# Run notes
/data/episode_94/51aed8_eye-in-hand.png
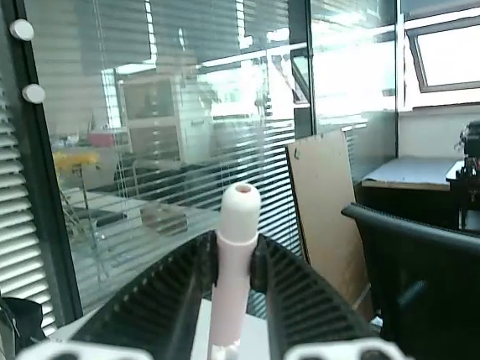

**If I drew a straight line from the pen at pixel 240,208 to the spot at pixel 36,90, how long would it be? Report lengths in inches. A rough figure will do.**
25in.

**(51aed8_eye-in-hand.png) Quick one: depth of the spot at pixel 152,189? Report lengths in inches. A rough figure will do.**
33in.

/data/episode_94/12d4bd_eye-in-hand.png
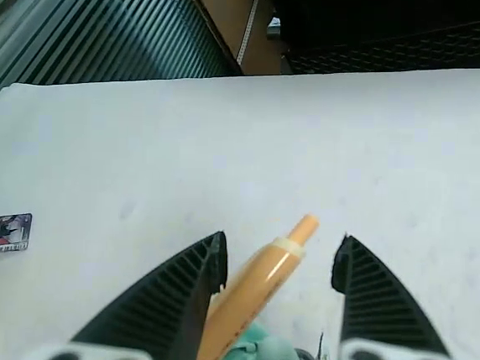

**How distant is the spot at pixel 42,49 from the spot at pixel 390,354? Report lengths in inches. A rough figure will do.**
32in.

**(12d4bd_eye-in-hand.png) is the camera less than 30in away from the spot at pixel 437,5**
Yes.

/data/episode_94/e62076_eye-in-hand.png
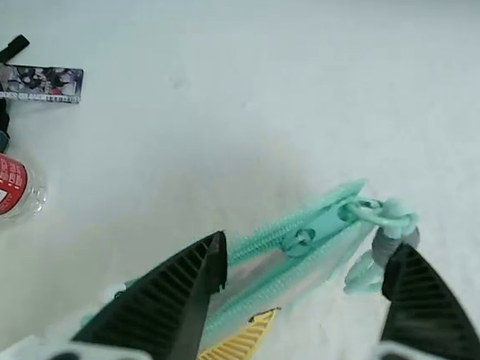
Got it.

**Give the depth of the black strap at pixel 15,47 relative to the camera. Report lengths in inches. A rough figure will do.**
20in.

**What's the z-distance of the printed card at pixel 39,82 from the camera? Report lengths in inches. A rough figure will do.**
18in.

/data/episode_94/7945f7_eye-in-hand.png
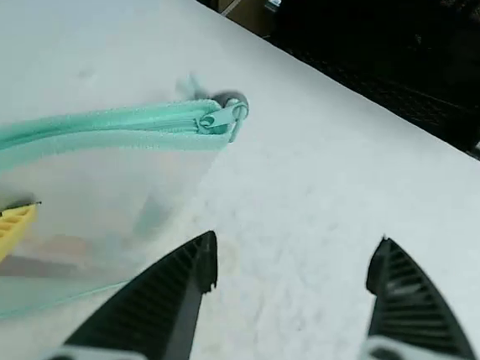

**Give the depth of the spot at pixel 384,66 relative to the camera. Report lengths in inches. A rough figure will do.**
23in.

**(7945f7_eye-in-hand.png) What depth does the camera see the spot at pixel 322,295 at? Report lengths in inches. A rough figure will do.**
14in.

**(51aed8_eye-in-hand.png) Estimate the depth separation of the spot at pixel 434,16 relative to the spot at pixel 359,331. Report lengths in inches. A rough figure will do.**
62in.

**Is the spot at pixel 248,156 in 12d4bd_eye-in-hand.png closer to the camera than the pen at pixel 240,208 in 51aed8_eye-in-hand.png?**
No.

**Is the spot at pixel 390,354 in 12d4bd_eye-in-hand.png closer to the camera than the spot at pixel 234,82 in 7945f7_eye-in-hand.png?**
Yes.

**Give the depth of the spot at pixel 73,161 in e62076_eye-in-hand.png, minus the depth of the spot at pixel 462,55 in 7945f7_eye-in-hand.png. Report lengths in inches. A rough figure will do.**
-3in.

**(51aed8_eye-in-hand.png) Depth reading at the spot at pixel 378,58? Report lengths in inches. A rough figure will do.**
61in.

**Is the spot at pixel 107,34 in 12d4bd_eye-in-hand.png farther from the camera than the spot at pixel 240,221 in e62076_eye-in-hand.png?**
Yes.

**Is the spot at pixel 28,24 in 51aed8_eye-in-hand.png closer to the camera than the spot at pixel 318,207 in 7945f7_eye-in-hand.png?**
No.

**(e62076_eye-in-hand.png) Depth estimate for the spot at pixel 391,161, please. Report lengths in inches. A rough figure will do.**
14in.

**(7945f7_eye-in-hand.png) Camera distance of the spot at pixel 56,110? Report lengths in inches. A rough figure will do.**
17in.

